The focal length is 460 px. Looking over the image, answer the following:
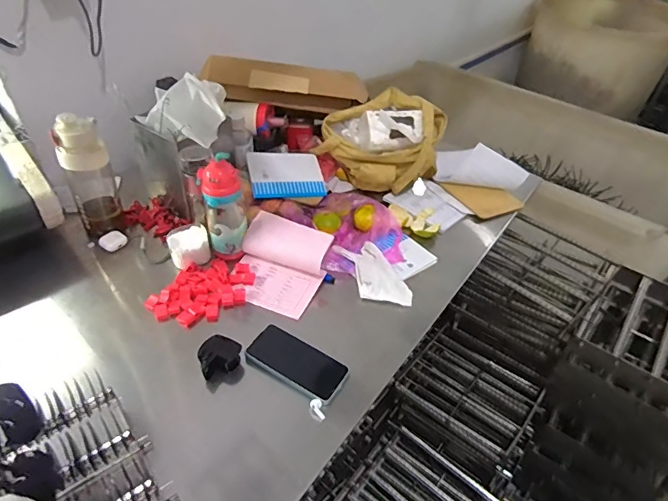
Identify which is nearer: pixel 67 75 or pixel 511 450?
pixel 67 75

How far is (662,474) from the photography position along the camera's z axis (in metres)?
1.34

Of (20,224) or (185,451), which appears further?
(185,451)

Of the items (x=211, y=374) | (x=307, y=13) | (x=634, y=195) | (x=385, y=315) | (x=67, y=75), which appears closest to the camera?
(x=211, y=374)

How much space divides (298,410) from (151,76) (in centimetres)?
85.0

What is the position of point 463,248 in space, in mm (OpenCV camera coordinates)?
(276, -4, 989)

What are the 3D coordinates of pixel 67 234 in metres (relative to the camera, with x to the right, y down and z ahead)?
(-0.555, -0.034, 0.958)

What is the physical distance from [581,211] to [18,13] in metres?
1.43

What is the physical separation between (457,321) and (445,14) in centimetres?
136.4

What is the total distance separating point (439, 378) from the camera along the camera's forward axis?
1267 mm

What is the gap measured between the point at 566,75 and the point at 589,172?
0.97 m

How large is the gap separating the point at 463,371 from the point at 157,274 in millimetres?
862

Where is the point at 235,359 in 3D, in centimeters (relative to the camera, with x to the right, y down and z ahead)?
(-15.3, 16.9, 71.8)

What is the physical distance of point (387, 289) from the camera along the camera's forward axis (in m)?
0.87

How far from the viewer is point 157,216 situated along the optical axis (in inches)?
39.74

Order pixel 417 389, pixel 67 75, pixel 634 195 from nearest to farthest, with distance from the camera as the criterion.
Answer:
pixel 67 75 < pixel 417 389 < pixel 634 195

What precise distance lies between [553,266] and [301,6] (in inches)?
40.06

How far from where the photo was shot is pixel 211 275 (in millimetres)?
867

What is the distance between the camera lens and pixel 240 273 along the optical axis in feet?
2.92

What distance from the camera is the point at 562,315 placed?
1159mm

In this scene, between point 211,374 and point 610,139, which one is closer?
point 211,374

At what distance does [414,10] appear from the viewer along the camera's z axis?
167.9 centimetres

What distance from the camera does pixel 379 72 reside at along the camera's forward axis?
1818 mm
